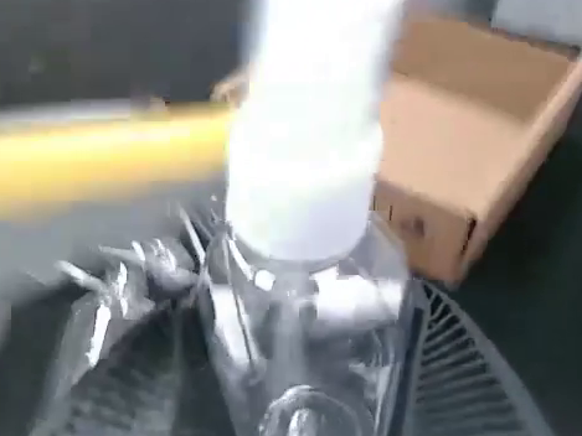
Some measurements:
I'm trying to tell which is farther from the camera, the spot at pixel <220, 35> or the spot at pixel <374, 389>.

the spot at pixel <220, 35>

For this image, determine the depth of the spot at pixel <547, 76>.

about 319 mm

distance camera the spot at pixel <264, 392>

about 111 mm

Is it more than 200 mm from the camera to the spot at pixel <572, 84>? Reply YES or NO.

YES

